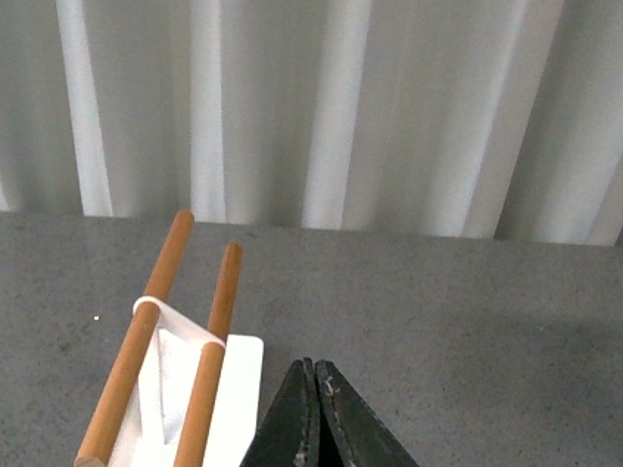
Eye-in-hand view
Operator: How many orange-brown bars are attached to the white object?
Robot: Two
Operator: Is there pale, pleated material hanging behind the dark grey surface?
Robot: Yes, there is
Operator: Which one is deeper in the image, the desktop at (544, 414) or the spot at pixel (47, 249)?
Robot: spot at pixel (47, 249)
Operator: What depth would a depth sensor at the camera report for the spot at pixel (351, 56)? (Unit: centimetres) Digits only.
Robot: 62.0
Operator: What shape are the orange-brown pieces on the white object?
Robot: Long, thin cylinders
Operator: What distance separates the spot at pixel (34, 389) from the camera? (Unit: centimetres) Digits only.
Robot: 45.5
